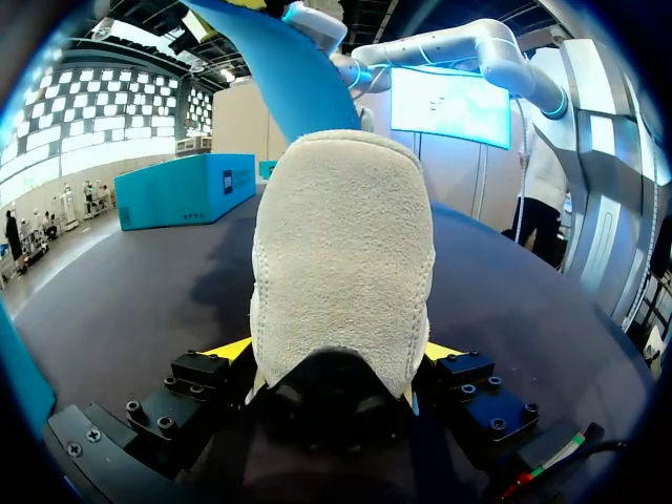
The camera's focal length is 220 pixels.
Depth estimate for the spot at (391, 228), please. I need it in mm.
It's 62 millimeters away.
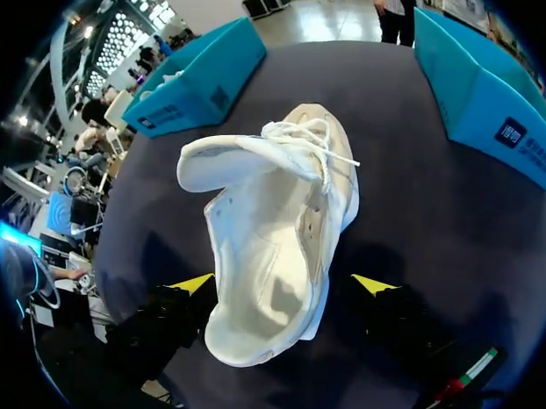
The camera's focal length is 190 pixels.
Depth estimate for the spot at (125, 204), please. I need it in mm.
It's 442 millimeters away.
